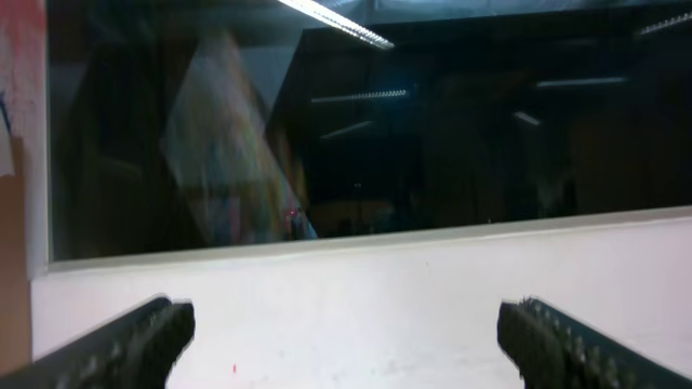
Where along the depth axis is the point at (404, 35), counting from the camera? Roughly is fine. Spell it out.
Twenty-six inches.
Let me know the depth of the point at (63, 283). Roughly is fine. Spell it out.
Twenty-four inches.
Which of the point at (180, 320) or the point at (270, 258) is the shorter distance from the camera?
The point at (180, 320).
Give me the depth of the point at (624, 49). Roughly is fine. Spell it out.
Twenty-six inches.
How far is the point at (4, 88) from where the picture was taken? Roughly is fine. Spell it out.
Twenty-three inches.
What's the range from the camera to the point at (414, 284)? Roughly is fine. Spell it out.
Twenty-five inches.
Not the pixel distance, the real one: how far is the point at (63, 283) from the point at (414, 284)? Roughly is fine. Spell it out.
Twenty-four inches.
